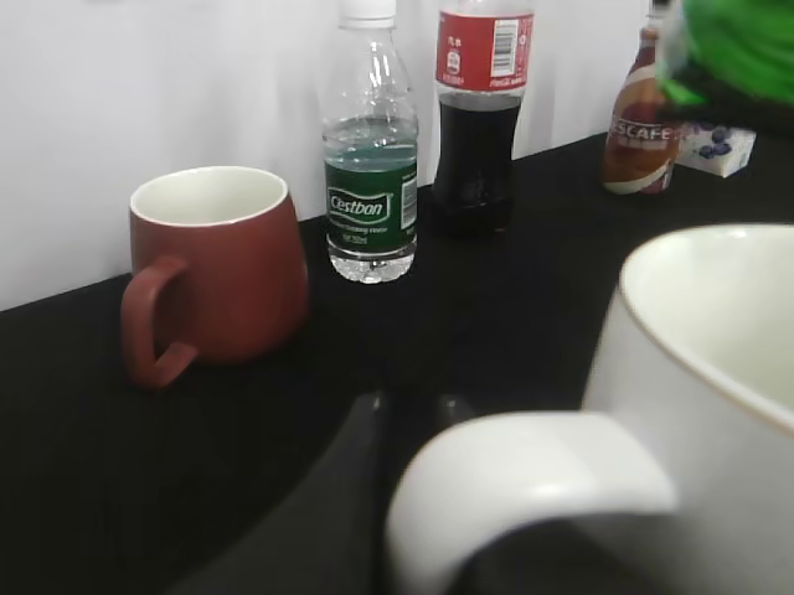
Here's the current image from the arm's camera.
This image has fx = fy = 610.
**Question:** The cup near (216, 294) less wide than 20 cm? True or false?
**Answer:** True

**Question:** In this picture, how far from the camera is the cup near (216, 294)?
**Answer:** 28.0 cm

